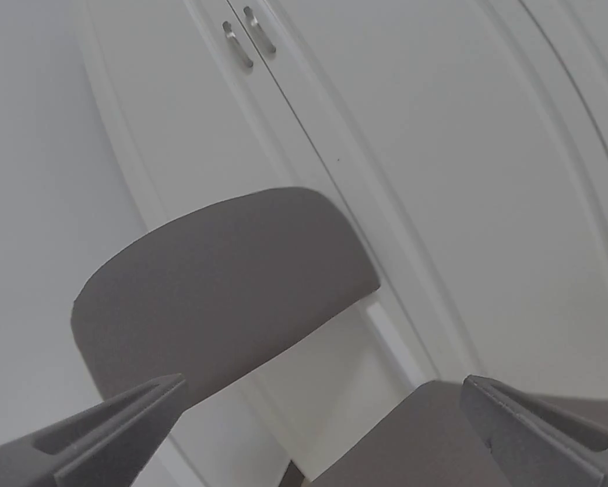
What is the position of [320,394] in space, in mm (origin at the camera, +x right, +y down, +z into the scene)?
(29, 293, 552)

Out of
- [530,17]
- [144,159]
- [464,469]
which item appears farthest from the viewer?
[144,159]

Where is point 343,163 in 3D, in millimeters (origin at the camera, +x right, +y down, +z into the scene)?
(59, -122, 449)

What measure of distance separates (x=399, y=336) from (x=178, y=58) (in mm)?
635

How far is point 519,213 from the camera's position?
0.376 meters

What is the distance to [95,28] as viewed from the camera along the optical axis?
1.866 feet

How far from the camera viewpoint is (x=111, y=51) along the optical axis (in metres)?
0.562

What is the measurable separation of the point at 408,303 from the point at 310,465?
0.472 metres

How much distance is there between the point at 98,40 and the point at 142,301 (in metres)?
0.693

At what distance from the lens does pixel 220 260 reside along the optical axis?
0.361 meters

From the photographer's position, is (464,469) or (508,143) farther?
(508,143)

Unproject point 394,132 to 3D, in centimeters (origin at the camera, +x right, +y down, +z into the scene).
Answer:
(13.1, -16.2, 41.3)

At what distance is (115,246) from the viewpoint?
752 mm

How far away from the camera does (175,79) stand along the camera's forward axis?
51.6cm

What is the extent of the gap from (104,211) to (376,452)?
85.7 cm

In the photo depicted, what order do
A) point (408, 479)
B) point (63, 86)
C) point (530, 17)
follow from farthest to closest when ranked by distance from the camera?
point (63, 86), point (530, 17), point (408, 479)

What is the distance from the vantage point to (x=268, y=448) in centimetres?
83.8

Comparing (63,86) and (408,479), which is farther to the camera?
(63,86)

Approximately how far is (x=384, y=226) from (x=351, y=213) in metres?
0.055

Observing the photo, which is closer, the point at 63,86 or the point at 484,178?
the point at 484,178

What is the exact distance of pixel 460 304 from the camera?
0.432 meters

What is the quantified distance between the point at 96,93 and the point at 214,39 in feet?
1.190

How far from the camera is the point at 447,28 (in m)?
0.352
